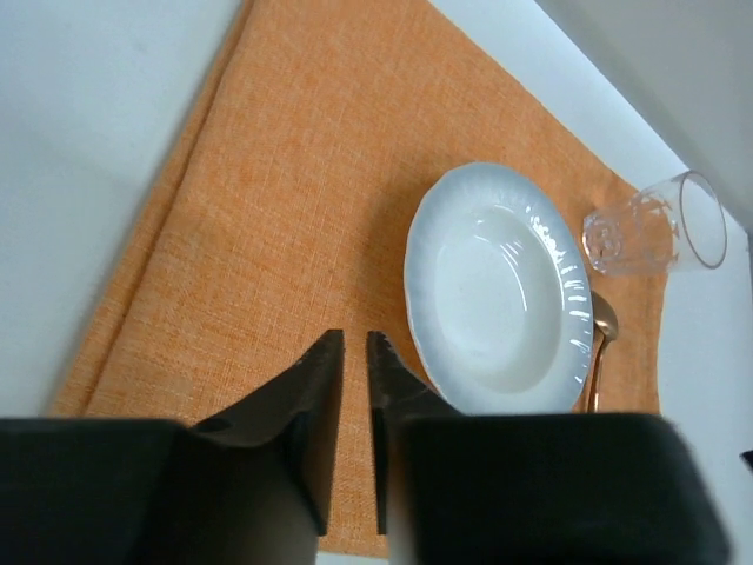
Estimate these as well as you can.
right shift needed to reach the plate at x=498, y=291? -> yes
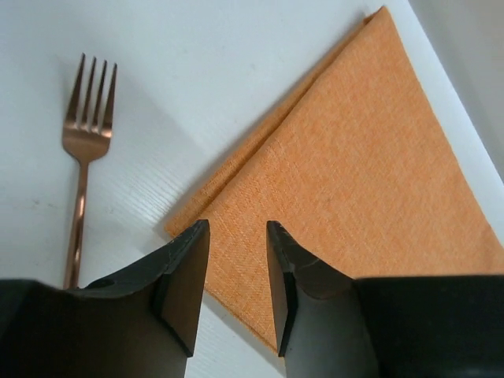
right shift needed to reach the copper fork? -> no
